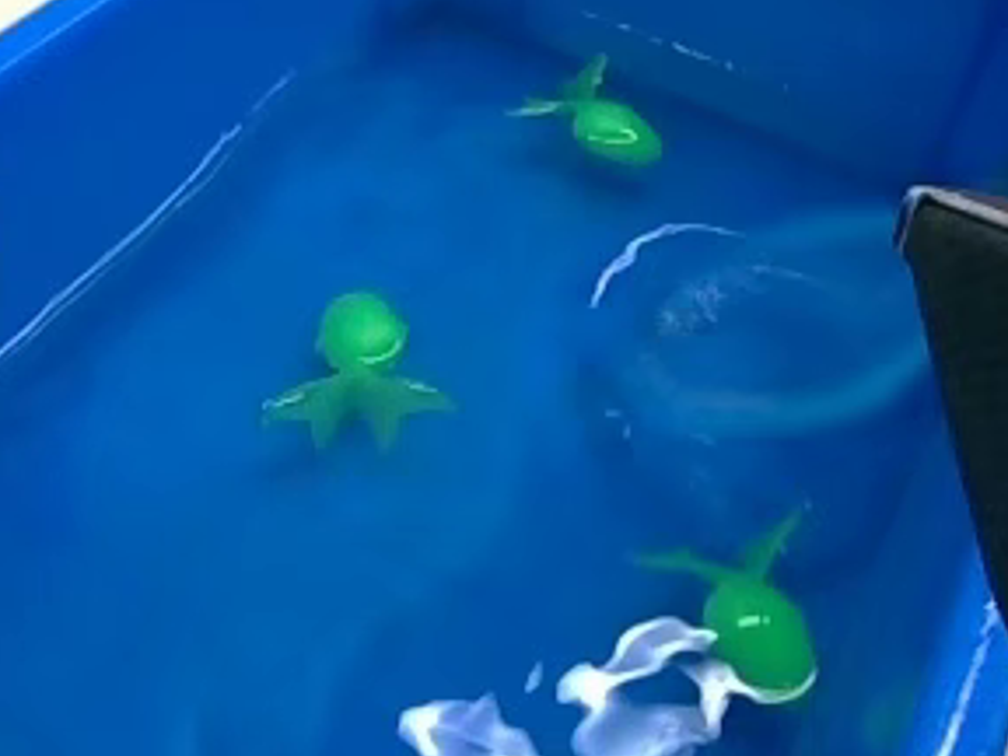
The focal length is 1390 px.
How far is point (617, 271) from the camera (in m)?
0.314
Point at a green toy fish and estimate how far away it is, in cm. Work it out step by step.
Location: (365, 341)
Opposite edges: (277, 423), (405, 344)
Span in pixels = √((405 − 277)² + (423 − 344)²) = 150 px
Actual span ≈ 3.1 cm
Distance from the camera = focal length × actual span ÷ span in pixels = 1390 × 3.1 ÷ 150 = 28.7 cm
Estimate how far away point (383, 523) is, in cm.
25.9
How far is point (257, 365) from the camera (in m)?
0.281
